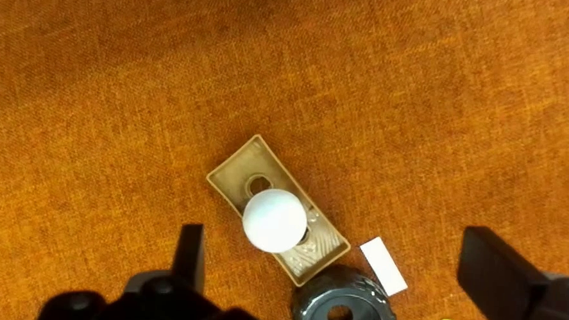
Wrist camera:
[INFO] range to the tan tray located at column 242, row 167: 11.3 in
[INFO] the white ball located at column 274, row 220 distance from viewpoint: 10.2 in
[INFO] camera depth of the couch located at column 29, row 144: 11.1 in
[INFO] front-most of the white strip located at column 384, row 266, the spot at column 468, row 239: The spot at column 468, row 239
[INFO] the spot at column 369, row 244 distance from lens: 11.7 in
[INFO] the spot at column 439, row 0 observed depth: 11.4 in
